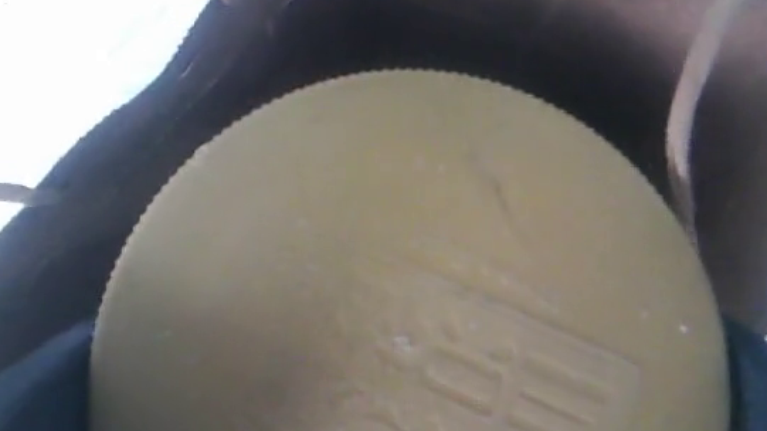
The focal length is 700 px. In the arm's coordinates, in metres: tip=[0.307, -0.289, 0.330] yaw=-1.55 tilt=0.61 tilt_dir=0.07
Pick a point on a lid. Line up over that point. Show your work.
Lid: at (374, 294)
Going straight down, the gripper lands at: (411, 362)
Error right in the image ≈ -0.005 m
Error up in the image ≈ 0.009 m
Image right, in the arm's axes = (cos(yaw), sin(yaw)) = (cos(-1.55), sin(-1.55)) = (0.021, -1.000)
Image up, in the arm's axes = (-sin(yaw), cos(yaw)) = (1.000, 0.021)
Move = error right × image right + error up × image up = -0.005 × (0.021, -1.000) + 0.009 × (1.000, 0.021) = (0.009, 0.005) m
Goal = tip + move = (0.307, -0.289) + (0.009, 0.005) = (0.316, -0.284) m
Length of the move = √(0.009² + 0.005²) = 0.010 m
Lined up already (within 0.02 m)? 0.010 < 0.02, so yes
